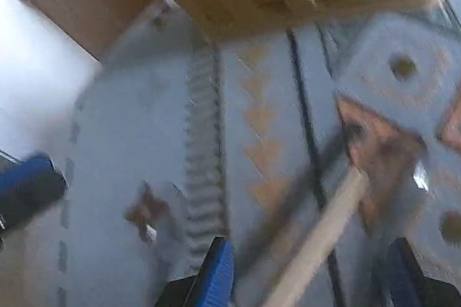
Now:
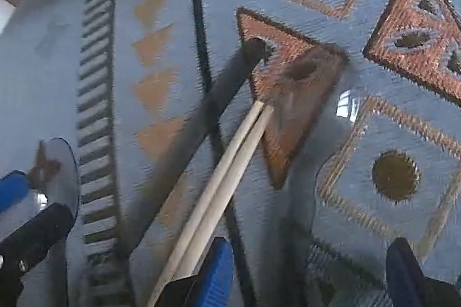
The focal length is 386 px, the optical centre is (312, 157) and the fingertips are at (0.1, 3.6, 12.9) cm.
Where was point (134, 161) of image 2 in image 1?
[245, 208]
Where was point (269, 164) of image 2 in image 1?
[364, 219]
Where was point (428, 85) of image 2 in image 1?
out of view
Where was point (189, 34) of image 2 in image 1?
[294, 110]
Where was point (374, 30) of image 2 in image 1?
[442, 119]
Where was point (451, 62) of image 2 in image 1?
out of view
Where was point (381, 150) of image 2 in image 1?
[445, 210]
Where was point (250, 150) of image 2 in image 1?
[347, 206]
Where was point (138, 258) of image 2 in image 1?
[244, 288]
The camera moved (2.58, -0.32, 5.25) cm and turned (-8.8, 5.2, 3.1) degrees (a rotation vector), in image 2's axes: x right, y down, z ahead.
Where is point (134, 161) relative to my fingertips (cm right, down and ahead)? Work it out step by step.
Same point in image 1: (245, 208)
Lens distortion: too large to triangulate
Estimated depth ≈ 17.1 cm
Right of the camera ≈ -8.5 cm
Down from the camera ≈ 0.2 cm
From the fingertips = (right, down, depth) − fingertips = (-8.5, 0.2, 17.1) − (0.1, 3.6, 12.9) = (-8.6, -3.4, 4.2) cm
Between the fingers? no
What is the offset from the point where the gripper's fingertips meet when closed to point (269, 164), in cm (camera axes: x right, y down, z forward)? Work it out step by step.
Same point in image 1: (364, 219)
Lens distortion: small
Corrected for the turn = (364, 219) rotated by (8.8, -5.2, -3.1) degrees = (330, 157)
Parallax in x = 330 − 269 = 61 px
Pixels from centre = 330 − 312 = 18 px
Depth = (focal length × move right − pixels from centre × move ahead) / parallax = (386 × 2.58 − 18 × 5.25) / 61 = (995.88 − 94.5) / 61 = 901.38 / 61 = 14.8 cm
Right of the camera = (x − centre x) × depth / focal length = (269 − 312) × 14.8 / 386 = -1.6 cm
Down from the camera = (y − centre y) × depth / focal length = (164 − 157) × 14.8 / 386 = 0.3 cm
From the fingertips = (right, down, depth) − fingertips = (-1.6, 0.3, 14.8) − (0.1, 3.6, 12.9) = (-1.7, -3.3, 1.9) cm
Between the fingers? no
